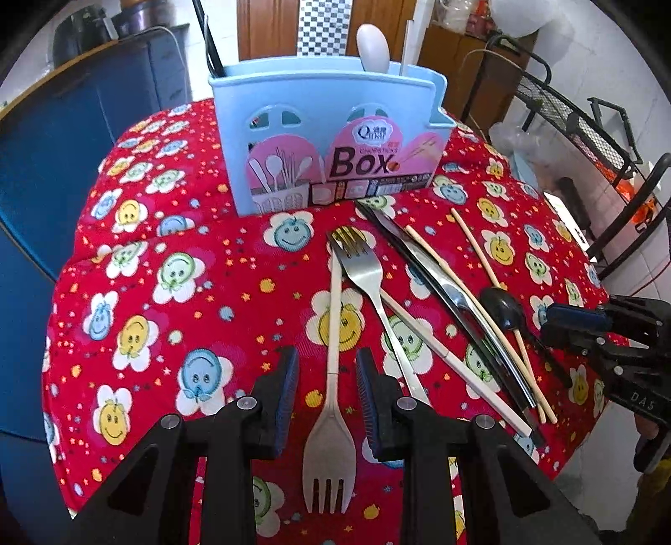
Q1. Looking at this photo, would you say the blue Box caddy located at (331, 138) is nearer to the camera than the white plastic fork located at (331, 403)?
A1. Nope

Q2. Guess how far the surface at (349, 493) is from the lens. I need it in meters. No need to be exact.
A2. It's about 0.10 m away.

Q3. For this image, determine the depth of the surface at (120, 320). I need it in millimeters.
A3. Approximately 133 mm.

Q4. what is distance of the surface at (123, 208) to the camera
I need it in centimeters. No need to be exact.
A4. Looks like 18 cm.

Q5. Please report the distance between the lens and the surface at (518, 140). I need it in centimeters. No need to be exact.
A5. It's 39 cm away.

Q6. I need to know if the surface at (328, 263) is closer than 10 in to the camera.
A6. Yep

